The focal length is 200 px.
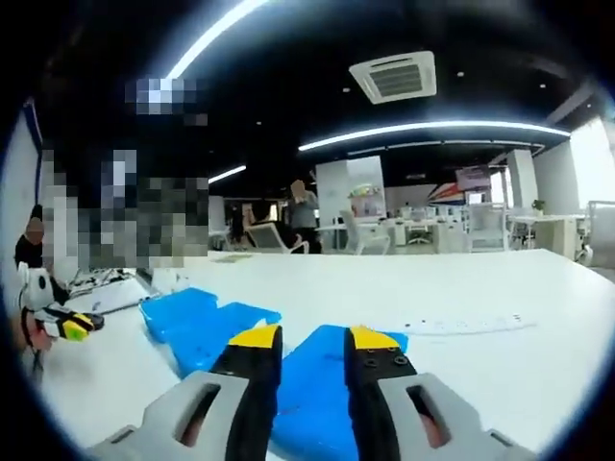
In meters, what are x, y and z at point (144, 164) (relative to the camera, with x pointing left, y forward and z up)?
(3.467, 2.922, 1.393)

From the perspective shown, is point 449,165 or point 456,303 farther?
point 449,165

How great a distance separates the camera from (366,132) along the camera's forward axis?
331.3 centimetres

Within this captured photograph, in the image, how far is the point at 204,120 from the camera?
8.195ft

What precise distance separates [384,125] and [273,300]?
11.935ft

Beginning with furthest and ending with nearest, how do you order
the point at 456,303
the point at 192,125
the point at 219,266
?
the point at 192,125
the point at 219,266
the point at 456,303

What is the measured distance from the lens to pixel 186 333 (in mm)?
243

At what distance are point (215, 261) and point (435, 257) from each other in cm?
111.8

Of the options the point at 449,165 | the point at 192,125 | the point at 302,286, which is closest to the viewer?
the point at 302,286

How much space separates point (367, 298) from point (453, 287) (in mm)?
232

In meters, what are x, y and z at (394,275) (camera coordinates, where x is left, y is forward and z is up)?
(-0.259, 0.598, -0.137)

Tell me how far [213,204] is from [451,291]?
16.069 feet

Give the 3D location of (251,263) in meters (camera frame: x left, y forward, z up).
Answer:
(0.308, 0.974, -0.158)

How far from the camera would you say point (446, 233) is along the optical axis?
236.1 cm

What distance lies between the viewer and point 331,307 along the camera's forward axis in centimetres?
43.0

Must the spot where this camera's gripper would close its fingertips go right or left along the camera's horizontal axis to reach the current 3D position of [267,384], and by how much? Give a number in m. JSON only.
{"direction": "left", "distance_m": 0.027}

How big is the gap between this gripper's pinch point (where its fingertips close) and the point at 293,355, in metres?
0.120

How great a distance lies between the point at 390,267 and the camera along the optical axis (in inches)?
27.09

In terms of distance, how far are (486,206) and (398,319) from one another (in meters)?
2.070

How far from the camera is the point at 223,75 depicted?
162.5cm

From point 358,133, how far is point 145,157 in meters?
4.269

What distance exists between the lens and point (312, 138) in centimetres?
369.6

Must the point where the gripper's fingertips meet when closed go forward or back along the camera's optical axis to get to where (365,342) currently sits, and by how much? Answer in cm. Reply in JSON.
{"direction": "back", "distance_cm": 4.0}

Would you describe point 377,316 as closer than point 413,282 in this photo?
Yes

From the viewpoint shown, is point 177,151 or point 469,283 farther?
point 177,151

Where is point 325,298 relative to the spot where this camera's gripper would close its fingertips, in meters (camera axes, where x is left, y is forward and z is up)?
(-0.020, 0.362, -0.110)

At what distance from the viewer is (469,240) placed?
1.701 metres
